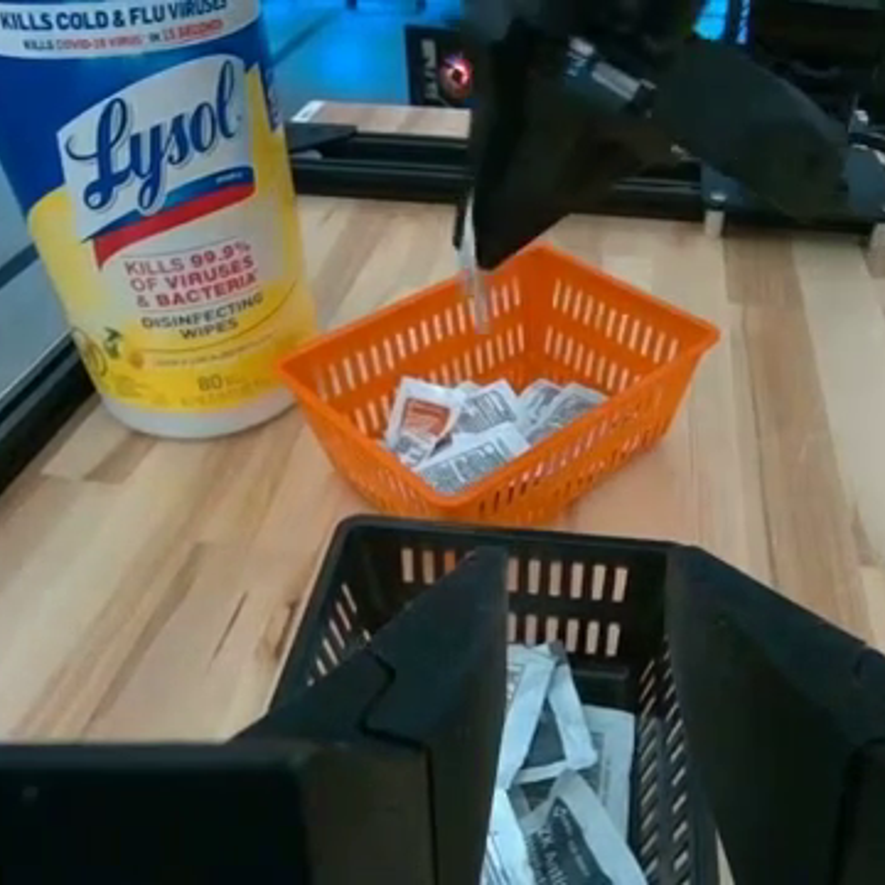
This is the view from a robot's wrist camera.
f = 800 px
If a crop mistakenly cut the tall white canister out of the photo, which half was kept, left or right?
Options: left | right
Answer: right
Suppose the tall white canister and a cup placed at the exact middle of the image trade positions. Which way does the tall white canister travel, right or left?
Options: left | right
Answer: right
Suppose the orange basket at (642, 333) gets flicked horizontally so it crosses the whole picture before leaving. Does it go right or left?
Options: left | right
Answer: left
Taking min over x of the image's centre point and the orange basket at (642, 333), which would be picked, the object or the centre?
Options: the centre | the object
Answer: the centre
